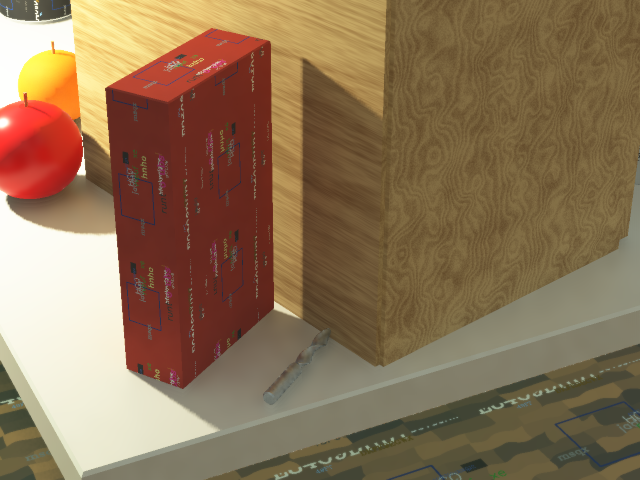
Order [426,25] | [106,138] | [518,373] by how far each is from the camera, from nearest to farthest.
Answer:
1. [426,25]
2. [518,373]
3. [106,138]

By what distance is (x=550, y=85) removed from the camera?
80.6cm

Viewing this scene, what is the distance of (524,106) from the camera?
0.797 metres

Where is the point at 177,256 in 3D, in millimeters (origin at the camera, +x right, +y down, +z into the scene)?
(-76, 9, 741)

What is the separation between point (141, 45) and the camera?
89.0 cm

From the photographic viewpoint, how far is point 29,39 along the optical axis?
4.085ft

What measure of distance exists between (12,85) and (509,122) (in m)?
0.517

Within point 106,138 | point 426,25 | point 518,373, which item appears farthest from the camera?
point 106,138

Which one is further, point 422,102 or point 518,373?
point 518,373

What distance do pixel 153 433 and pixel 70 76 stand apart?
39.9 centimetres

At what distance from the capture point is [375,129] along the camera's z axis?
73.4cm

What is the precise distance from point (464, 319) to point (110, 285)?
22.5 centimetres

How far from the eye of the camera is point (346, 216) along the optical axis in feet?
2.555

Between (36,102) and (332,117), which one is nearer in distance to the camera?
(332,117)

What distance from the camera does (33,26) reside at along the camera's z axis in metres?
1.273

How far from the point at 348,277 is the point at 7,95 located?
45.8 cm

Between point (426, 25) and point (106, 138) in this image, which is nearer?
point (426, 25)

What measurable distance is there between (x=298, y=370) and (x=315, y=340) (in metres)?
0.033

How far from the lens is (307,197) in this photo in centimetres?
80.2

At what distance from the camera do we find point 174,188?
28.41 inches

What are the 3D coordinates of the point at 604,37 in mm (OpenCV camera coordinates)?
(168, -120, 823)

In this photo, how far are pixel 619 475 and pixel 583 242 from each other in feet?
4.441

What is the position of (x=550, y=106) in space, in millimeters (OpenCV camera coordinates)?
(135, -78, 814)
